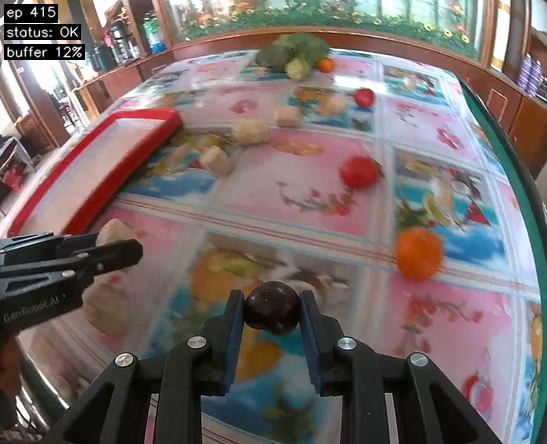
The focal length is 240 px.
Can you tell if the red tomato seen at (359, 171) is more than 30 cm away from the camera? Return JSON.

{"estimate": false}

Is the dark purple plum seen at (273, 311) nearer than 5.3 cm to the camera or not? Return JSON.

{"estimate": false}

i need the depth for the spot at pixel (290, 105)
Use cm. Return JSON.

{"estimate_cm": 30.6}

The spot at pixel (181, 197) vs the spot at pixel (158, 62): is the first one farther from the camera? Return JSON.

{"estimate": false}

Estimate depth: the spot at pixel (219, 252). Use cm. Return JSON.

{"estimate_cm": 17.8}

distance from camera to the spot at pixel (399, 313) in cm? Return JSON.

{"estimate_cm": 13.4}

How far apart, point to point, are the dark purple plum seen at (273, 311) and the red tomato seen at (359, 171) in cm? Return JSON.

{"estimate_cm": 13.5}

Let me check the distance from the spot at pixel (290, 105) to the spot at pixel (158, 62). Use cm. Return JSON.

{"estimate_cm": 140.3}

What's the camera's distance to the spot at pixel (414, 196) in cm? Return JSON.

{"estimate_cm": 19.0}

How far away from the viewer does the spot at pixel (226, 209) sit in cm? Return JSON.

{"estimate_cm": 20.3}

